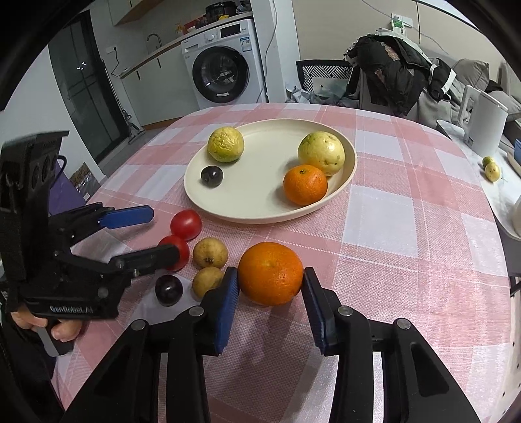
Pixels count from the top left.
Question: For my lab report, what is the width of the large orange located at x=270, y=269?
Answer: 0.038 m

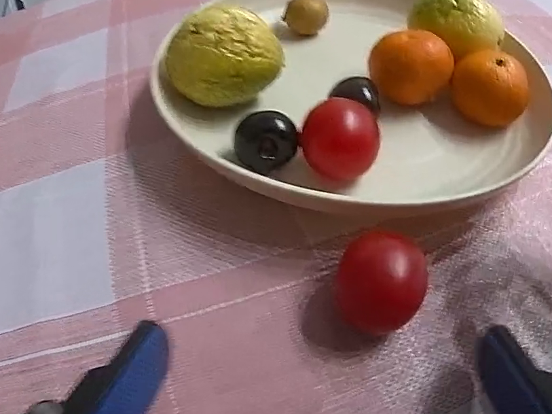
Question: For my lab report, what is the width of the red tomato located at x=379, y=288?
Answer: 0.032 m

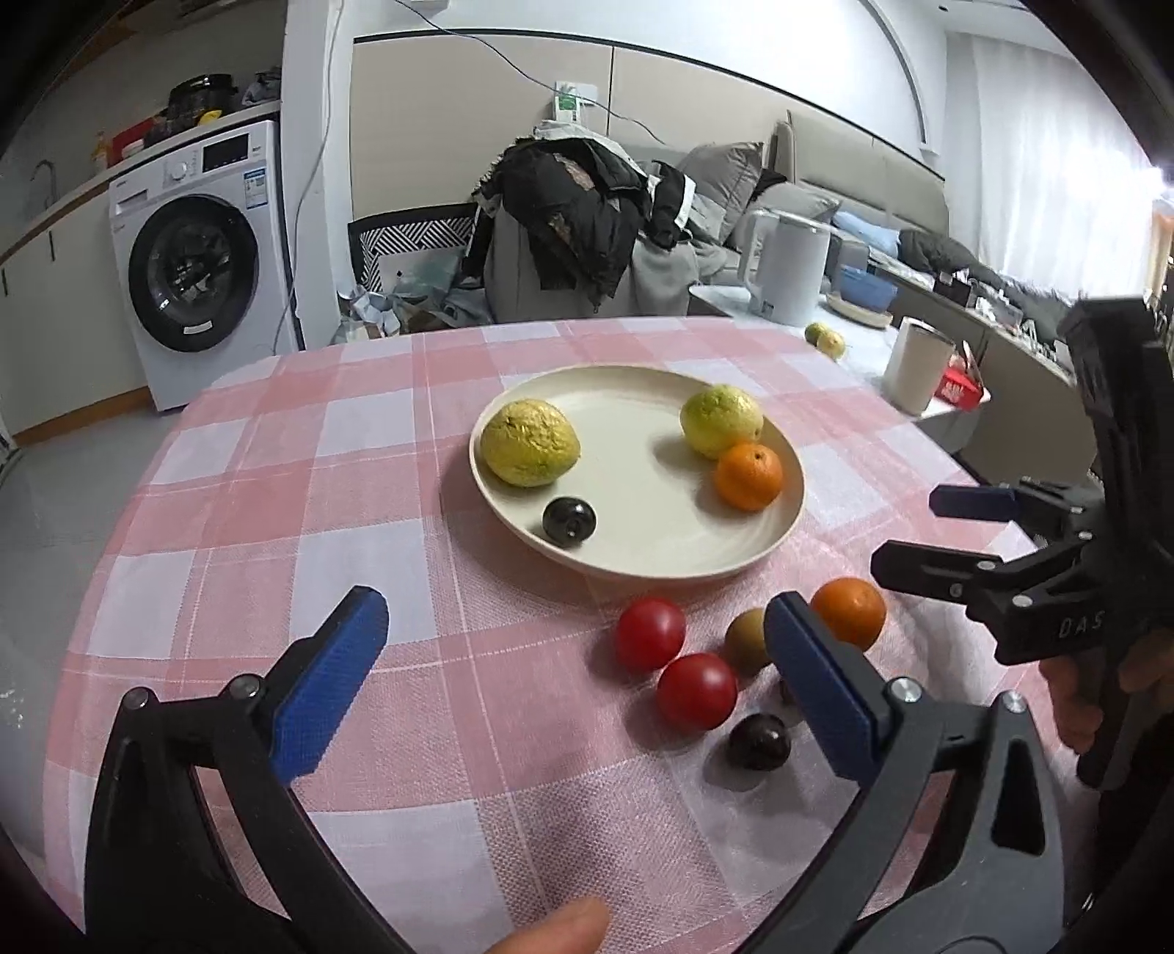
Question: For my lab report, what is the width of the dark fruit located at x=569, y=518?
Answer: 0.030 m

